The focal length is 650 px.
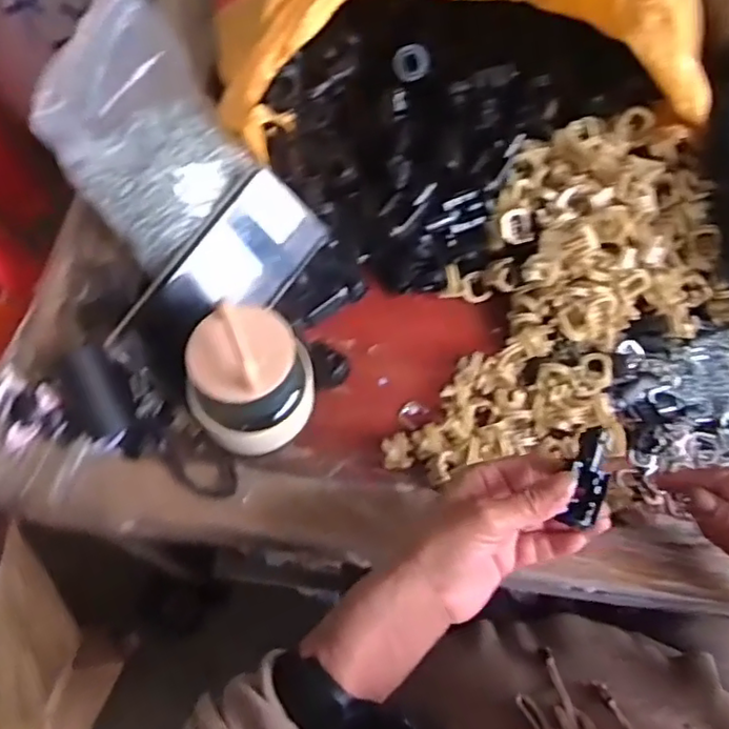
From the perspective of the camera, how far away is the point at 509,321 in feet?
1.644

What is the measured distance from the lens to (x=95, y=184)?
0.439 metres

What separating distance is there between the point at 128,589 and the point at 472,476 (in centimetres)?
84.2

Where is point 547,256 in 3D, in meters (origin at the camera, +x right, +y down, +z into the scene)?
(0.135, -0.080, 0.476)

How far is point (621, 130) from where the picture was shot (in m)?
0.490

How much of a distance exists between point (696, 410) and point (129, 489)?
411mm

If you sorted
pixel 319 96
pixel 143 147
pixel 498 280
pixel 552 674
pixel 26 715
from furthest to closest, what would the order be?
pixel 26 715, pixel 319 96, pixel 498 280, pixel 143 147, pixel 552 674

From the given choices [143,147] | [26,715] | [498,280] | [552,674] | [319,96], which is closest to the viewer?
[552,674]

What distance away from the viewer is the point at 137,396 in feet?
1.471

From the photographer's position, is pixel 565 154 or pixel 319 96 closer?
pixel 565 154

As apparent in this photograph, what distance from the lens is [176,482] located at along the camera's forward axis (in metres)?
0.437

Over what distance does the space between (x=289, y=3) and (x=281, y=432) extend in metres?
0.272

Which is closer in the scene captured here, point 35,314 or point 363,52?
point 35,314

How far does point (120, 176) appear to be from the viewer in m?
0.436

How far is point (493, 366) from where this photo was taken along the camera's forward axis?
48.7 cm

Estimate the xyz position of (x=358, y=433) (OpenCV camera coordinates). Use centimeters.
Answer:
(-0.5, 5.1, 47.8)

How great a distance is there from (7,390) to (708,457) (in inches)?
19.67

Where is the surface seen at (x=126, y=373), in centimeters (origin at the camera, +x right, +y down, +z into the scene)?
(-16.3, 0.7, 44.5)

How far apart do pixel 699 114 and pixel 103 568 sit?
994 mm

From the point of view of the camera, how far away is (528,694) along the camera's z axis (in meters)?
0.388

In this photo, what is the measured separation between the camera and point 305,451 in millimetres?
463

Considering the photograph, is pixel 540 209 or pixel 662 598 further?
pixel 540 209

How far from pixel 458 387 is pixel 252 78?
252mm
